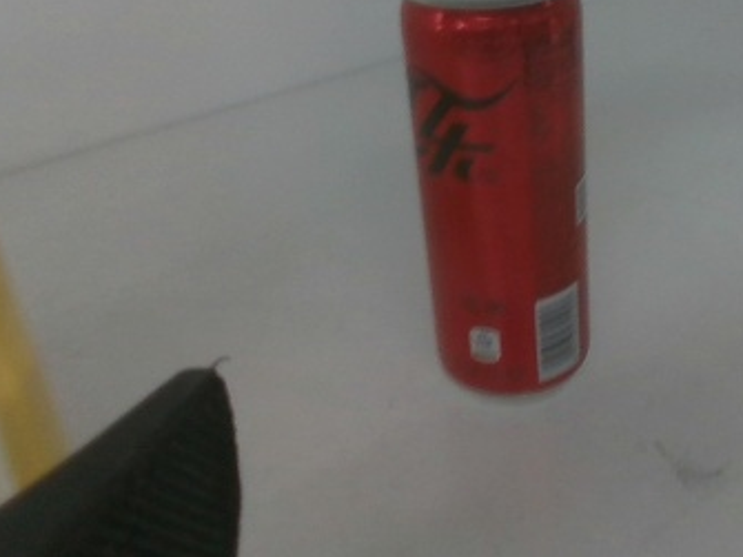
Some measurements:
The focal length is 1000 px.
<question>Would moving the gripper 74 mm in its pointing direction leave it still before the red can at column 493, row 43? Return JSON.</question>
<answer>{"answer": true}</answer>
